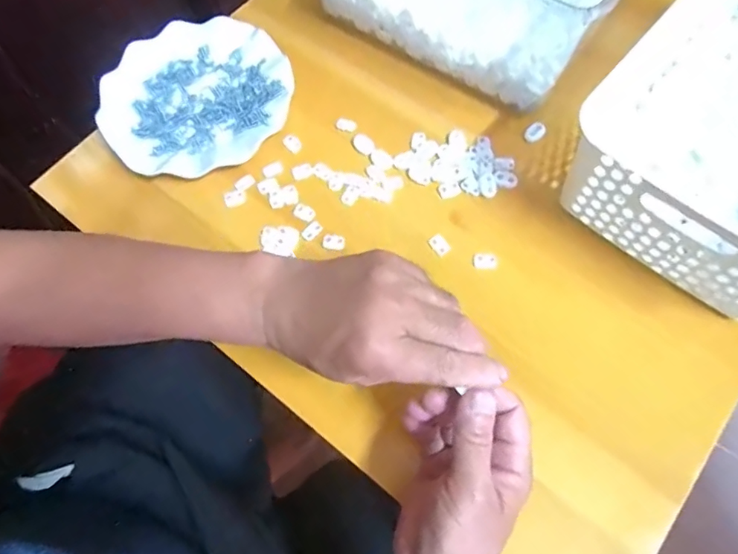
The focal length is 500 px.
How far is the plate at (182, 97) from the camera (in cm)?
49.6
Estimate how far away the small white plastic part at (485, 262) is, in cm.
43.1
